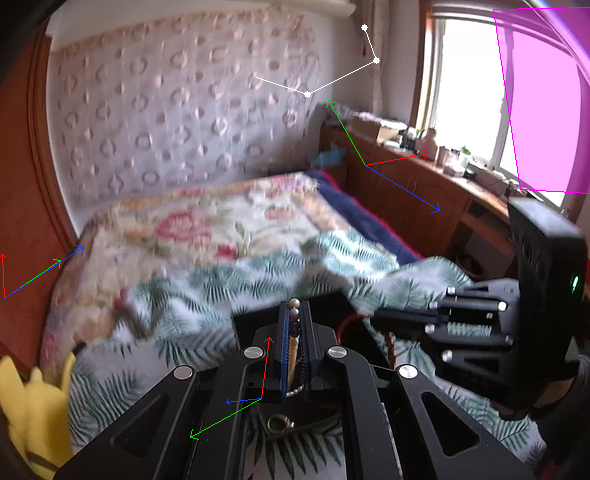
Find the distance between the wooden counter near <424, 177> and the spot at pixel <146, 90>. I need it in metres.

2.07 m

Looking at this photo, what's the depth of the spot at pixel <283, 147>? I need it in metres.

1.93 m

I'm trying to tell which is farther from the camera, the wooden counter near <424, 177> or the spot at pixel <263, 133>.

the spot at pixel <263, 133>

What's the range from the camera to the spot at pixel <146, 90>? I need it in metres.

1.10 m

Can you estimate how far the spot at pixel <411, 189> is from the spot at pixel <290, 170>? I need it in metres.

1.19 m

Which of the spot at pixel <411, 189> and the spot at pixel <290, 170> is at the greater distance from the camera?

the spot at pixel <290, 170>

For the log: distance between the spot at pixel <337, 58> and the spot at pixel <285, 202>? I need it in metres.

1.69 m

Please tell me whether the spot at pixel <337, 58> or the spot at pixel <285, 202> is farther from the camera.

the spot at pixel <337, 58>

